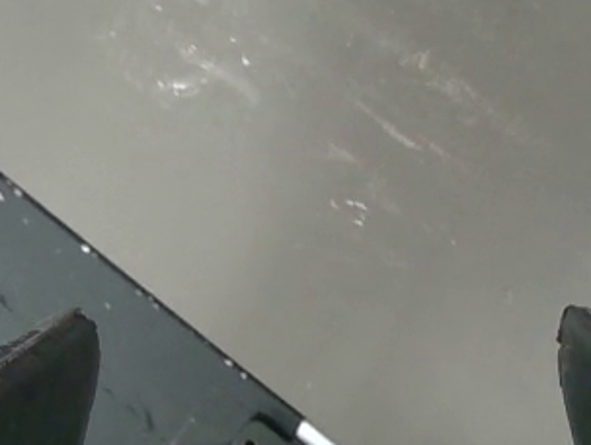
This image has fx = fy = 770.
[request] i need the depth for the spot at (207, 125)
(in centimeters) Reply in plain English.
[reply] The z-distance from the camera to the spot at (207, 125) is 38.6cm.
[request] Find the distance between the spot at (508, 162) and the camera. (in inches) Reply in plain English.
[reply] The spot at (508, 162) has a depth from the camera of 13.0in.
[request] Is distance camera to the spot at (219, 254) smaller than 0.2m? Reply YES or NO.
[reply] NO
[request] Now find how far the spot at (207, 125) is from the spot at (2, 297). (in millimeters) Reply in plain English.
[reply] Measured point to point, the spot at (2, 297) and the spot at (207, 125) are 166mm apart.
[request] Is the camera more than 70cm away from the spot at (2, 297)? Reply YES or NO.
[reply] NO
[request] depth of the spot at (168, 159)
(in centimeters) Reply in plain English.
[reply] Seen from the camera, the spot at (168, 159) lies at a depth of 39.8cm.
